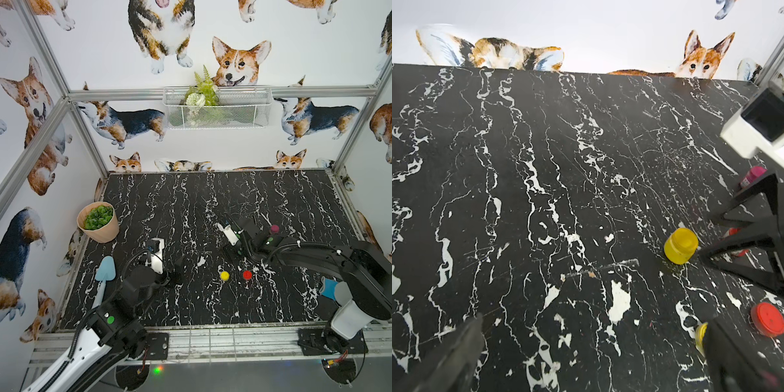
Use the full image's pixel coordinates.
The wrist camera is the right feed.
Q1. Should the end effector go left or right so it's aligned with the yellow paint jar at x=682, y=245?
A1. right

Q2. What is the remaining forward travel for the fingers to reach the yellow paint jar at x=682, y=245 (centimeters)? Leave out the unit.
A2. 17.6

